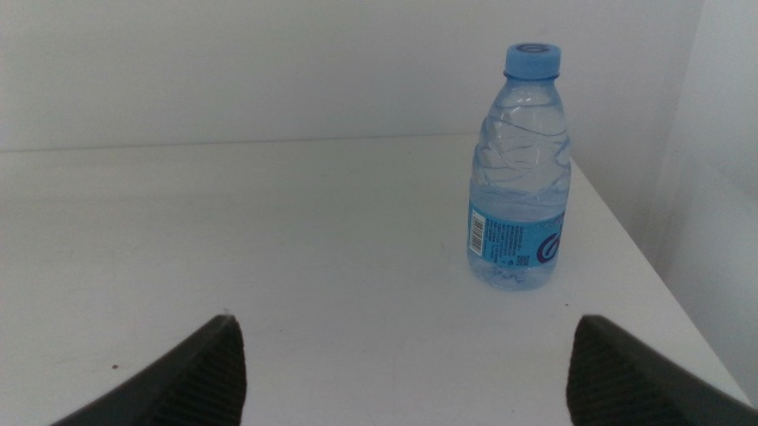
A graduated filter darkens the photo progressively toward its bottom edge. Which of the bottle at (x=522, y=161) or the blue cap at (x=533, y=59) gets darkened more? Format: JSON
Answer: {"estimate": "the bottle"}
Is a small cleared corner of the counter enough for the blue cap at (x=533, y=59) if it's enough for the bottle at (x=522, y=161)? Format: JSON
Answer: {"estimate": "yes"}
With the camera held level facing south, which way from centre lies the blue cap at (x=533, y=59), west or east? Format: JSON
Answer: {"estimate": "west"}
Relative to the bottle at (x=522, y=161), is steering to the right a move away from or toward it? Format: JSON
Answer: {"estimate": "toward"}
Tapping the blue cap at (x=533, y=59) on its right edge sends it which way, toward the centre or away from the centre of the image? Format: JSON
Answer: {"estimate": "toward the centre"}
